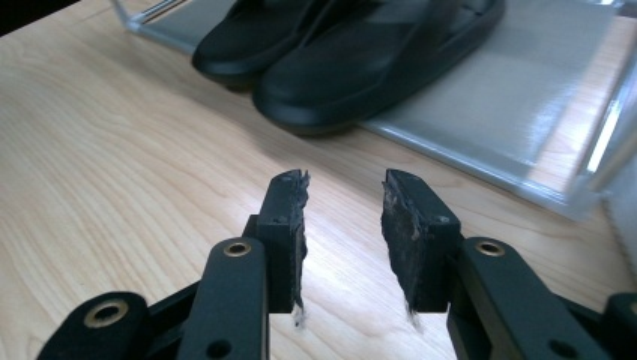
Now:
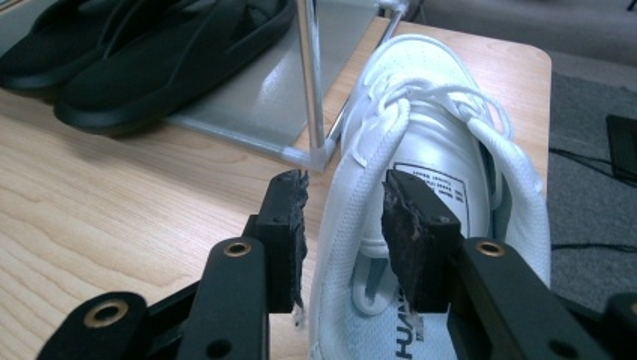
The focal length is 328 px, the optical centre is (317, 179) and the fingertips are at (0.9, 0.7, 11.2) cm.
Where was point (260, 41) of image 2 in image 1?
[470, 41]
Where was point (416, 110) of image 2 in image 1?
out of view
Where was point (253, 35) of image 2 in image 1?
[463, 34]
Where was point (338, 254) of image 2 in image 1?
out of view
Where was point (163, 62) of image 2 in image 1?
[367, 57]
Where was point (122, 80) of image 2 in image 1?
[323, 73]
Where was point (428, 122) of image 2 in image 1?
out of view
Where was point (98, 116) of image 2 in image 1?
[298, 111]
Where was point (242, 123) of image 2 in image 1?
[455, 139]
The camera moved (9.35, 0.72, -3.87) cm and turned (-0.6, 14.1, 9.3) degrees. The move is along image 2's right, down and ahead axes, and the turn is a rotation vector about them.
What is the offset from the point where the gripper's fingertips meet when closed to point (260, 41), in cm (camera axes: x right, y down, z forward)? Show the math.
In image 1: (470, 41)
Lens distortion: small
With the camera's turn undone = (470, 41) rotated by (0.6, -14.1, -9.3) degrees = (359, 32)
Parallax in x = 359 - 260 = 99 px
Pixels from centre = 359 - 317 = 42 px
Depth = (focal length * move right - pixels from centre * move ahead) / parallax = (328 * 9.35 - 42 * (-3.87)) / 99 = (3066.8 - (-162.54)) / 99 = 3229.34 / 99 = 32.6 cm
Right of the camera: about -5.7 cm
Down from the camera: about -13.9 cm
From the fingertips = (right, down, depth) - fingertips = (-5.7, -13.9, 32.6) - (0.9, 0.7, 11.2) = (-6.6, -14.6, 21.4) cm
Is that point where the fingertips would close? no
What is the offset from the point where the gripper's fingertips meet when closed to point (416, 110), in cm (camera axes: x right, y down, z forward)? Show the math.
In image 1: out of view, so can't triangulate
Depth: about 18.2 cm
Right of the camera = (x - centre x) * depth / focal length = (416 - 317) * 18.2 / 328 = 5.5 cm
Down from the camera = (y - centre y) * depth / focal length = (110 - 179) * 18.2 / 328 = -3.8 cm
From the fingertips = (right, down, depth) - fingertips = (5.5, -3.8, 18.2) - (0.9, 0.7, 11.2) = (4.6, -4.5, 7.0) cm
Is that point where the fingertips would close? no
